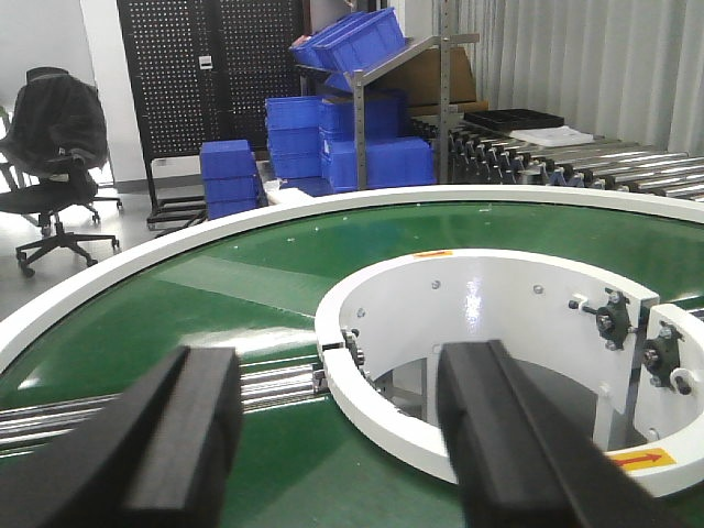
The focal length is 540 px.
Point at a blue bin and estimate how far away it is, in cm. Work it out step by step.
Pixel: (363, 44)
Edge pixels: (323, 66), (397, 25)
Size in the image = √((397 - 323)² + (66 - 25)²) = 85 px
Physical size ≈ 41.4 cm
Distance = focal length × physical size / size in the image = 540 × 41.4 / 85 = 263.0 cm
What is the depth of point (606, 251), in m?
1.210
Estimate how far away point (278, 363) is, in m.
0.850
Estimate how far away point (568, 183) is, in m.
2.092
